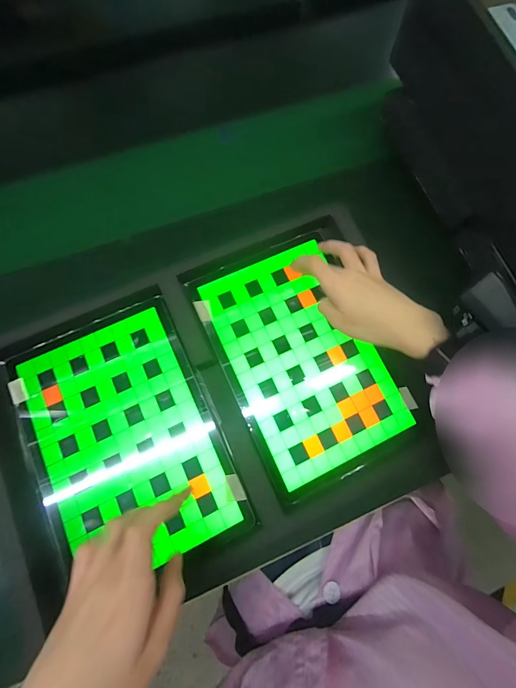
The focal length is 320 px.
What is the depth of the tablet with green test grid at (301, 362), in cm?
34.3
